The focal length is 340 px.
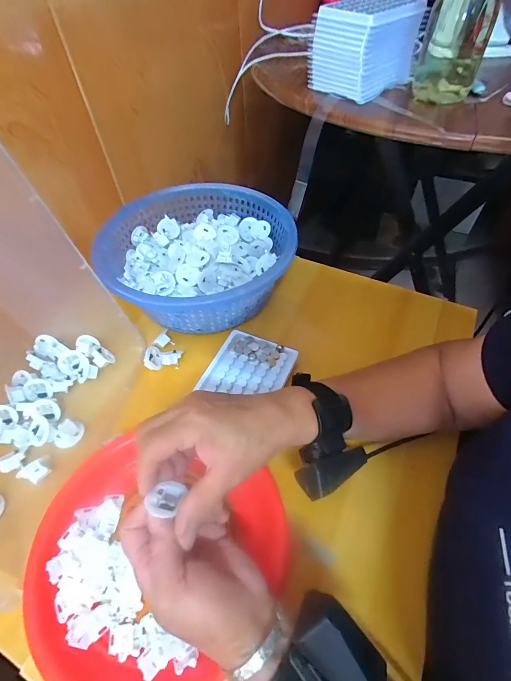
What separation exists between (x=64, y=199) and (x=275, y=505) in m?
0.495

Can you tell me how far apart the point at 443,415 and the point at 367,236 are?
1.158m

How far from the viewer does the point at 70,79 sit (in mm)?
448

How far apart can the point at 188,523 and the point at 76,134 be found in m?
0.521

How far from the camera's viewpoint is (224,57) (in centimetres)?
71.9

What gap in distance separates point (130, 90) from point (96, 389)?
45.8 centimetres

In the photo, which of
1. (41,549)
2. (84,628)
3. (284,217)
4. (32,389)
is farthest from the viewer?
(284,217)

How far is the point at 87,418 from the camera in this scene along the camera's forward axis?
1.388ft

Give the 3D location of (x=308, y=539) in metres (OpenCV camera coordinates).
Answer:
(0.054, 0.203, 0.338)

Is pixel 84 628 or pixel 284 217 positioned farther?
pixel 284 217

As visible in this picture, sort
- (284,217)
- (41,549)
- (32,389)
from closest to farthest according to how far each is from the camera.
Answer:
(41,549) → (32,389) → (284,217)

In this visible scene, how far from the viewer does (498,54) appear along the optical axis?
569mm

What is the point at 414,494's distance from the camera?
1.150 feet

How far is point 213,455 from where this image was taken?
254 mm

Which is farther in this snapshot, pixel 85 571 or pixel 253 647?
pixel 85 571

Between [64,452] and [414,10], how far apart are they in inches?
27.53

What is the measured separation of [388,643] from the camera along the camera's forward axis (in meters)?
0.279

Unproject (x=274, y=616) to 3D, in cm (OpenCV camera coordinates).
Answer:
(1.4, 19.6, 23.5)

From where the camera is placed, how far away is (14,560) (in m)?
0.326

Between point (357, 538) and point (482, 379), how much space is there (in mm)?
200

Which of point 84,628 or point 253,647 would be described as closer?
point 253,647

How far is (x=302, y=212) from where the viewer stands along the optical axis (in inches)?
55.38

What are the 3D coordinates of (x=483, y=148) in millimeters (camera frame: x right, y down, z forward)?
(270, -226, 392)
